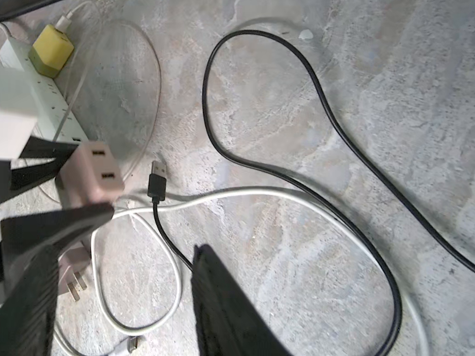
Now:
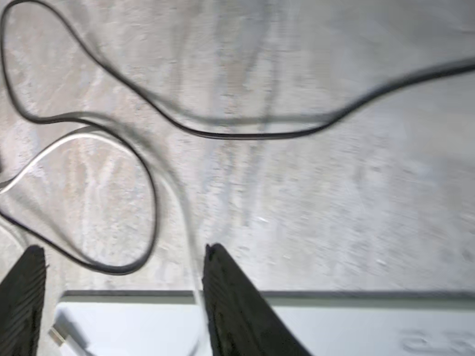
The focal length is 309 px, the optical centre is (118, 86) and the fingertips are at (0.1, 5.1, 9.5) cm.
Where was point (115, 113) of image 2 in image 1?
[345, 193]
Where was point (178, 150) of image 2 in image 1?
[433, 275]
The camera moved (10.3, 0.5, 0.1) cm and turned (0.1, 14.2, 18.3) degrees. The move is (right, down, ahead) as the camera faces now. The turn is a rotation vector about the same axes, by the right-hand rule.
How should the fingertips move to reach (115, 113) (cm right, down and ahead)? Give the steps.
In image 1: (345, 193)
Lens distortion: small
With the camera's turn undone = (345, 193) rotated by (-0.1, -14.2, -18.3) degrees = (262, 124)
Disparity in x = 262 - 115 = 147 px
Pixels from centre = 262 - 118 = 144 px
Depth = (focal length * move right - pixels from centre * move ahead) / disparity = (309 * 10.3 - 144 * 0.1) / 147 = (3182.7 - 14.4) / 147 = 3168.3 / 147 = 21.6 cm
Right of the camera = (x - centre x) * depth / focal length = (115 - 118) * 21.6 / 309 = -0.2 cm
Down from the camera = (y - centre y) * depth / focal length = (113 - 86) * 21.6 / 309 = 1.9 cm
Offset = (right, down, depth) - fingertips = (-0.2, 1.9, 21.6) - (0.1, 5.1, 9.5) = (-0.3, -3.2, 12.1) cm
Would closing now pinch that exact spot? no
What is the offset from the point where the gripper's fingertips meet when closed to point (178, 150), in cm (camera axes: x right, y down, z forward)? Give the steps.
In image 1: (433, 275)
Lens distortion: small
With the camera's turn undone = (433, 275) rotated by (-0.1, -14.2, -18.3) degrees = (339, 162)
Disparity in x = 339 - 178 = 161 px
Pixels from centre = 339 - 118 = 221 px
Depth = (focal length * move right - pixels from centre * move ahead) / disparity = (309 * 10.3 - 221 * 0.1) / 161 = (3182.7 - 22.1) / 161 = 3160.6 / 161 = 19.6 cm
Right of the camera: about 3.8 cm
Down from the camera: about 3.8 cm
Offset = (right, down, depth) - fingertips = (3.8, 3.8, 19.6) - (0.1, 5.1, 9.5) = (3.7, -1.3, 10.1) cm
Would closing now pinch that exact spot? no
